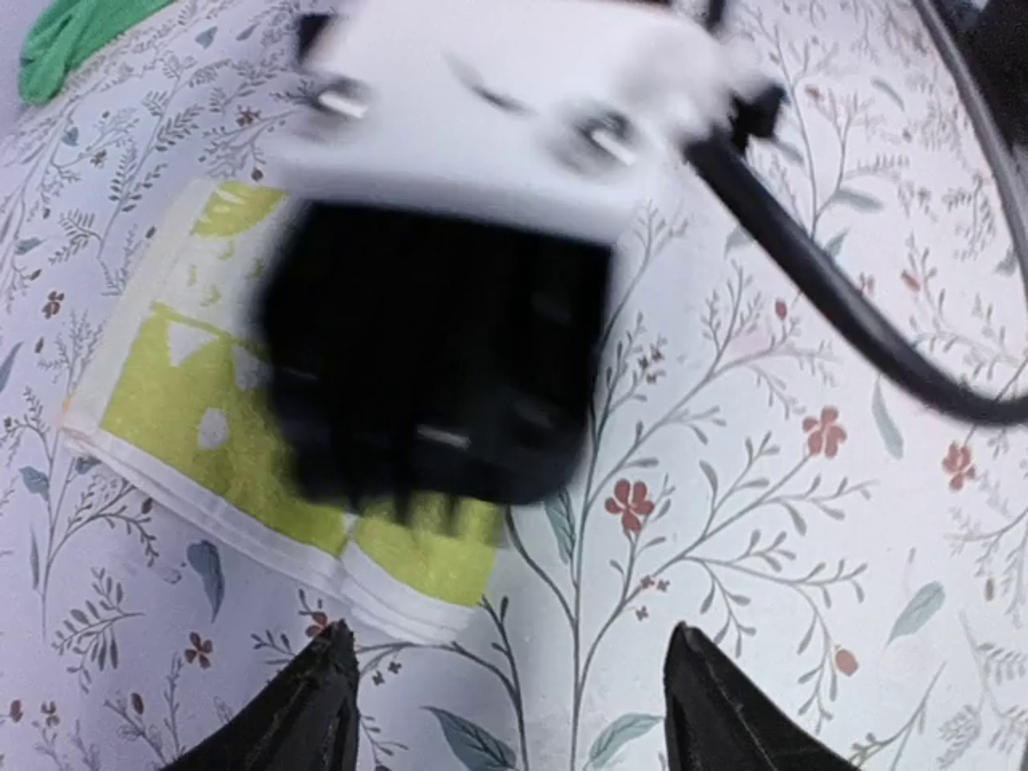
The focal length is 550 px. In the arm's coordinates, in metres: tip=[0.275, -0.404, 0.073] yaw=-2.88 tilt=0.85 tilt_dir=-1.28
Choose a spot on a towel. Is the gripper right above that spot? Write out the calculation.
Towel: pixel (166, 405)
Where the gripper would land: (519, 636)
Gap right in the picture ≈ -0.125 m
Gap up in the picture ≈ 0.070 m
Picture right, in the arm's axes = (cos(yaw), sin(yaw)) = (cos(-2.88), sin(-2.88)) = (-0.966, -0.259)
Picture up, in the arm's axes = (-sin(yaw), cos(yaw)) = (0.259, -0.966)
Move = gap right · picture right + gap up · picture up = -0.125 · (-0.966, -0.259) + 0.070 · (0.259, -0.966) = (0.139, -0.035) m
Goal = tip + move = (0.275, -0.404) + (0.139, -0.035) = (0.414, -0.439) m
Length of the move = √(0.139² + (-0.035)²) = 0.143 m
Lined up (within 0.02 m)? 0.143 ≥ 0.02, so no
